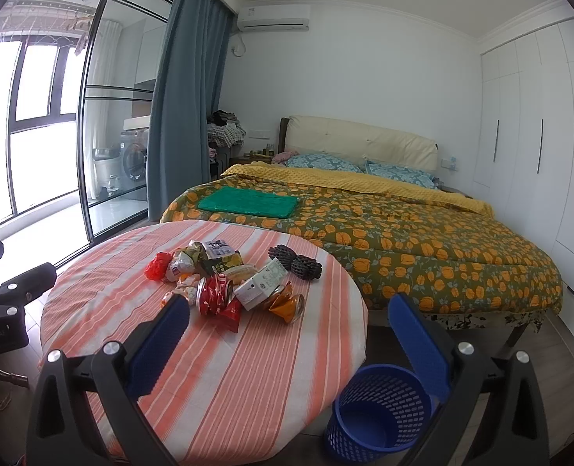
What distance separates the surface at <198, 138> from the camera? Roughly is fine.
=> 199 centimetres
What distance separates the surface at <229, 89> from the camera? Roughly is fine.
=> 248 centimetres
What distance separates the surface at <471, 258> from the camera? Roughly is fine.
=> 66 centimetres
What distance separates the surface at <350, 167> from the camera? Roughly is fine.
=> 210 centimetres
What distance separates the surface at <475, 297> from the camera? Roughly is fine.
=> 58 centimetres
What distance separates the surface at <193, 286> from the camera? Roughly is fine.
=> 40 centimetres
